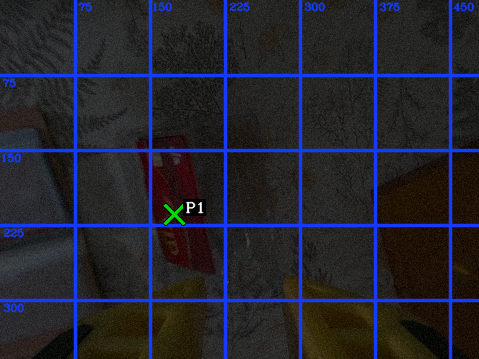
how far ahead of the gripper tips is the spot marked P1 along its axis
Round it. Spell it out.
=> nine centimetres
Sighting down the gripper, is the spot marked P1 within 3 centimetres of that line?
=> nope
